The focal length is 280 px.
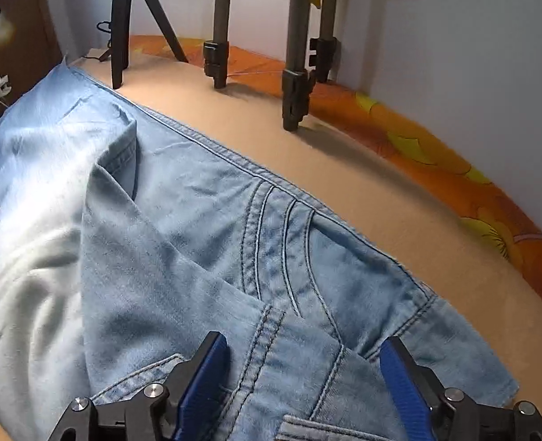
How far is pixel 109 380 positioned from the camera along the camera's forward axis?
0.300 ft

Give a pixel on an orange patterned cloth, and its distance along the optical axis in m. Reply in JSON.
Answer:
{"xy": [476, 188], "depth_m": 0.201}

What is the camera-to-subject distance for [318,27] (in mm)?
242

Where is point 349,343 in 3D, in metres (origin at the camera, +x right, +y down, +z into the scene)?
(0.036, 0.056, 0.115)

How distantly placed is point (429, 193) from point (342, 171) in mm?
73

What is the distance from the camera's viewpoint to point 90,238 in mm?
131

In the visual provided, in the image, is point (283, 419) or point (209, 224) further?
point (209, 224)

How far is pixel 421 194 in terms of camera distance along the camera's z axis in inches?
7.35

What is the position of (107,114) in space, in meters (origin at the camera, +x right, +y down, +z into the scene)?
(-0.173, -0.117, 0.240)

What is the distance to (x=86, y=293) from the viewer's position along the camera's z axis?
0.372 ft

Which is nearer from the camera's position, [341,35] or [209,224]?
[209,224]

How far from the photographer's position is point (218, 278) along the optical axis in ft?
0.431

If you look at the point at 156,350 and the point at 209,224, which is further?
the point at 209,224

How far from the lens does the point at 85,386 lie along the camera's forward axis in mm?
92

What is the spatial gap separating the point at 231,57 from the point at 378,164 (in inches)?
9.74

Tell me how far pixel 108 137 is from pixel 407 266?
0.838 feet

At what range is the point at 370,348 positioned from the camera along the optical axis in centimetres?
11.4

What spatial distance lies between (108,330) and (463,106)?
308 millimetres
